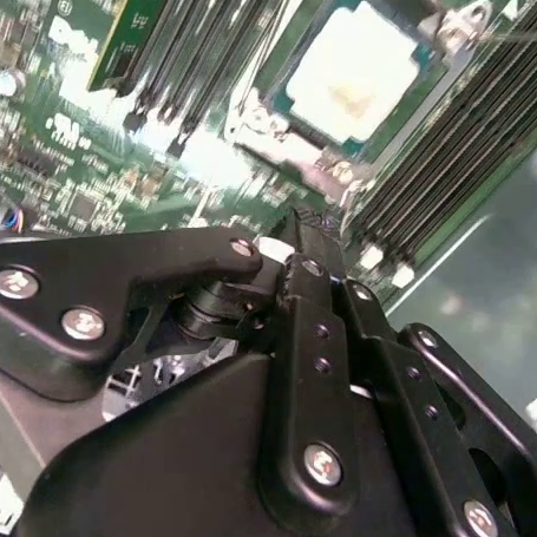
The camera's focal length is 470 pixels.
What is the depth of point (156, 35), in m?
0.186
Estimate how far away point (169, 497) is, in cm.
5.6
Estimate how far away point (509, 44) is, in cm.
18.9
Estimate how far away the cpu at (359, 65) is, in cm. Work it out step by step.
True size ≈ 4.9 cm
Edges: (316, 127), (390, 22)
Size in pixels = √((390 - 316)² + (127 - 22)²) = 128 px
Depth = focal length · true size / size in pixels = 470 · 4.9 / 128 = 18.0 cm
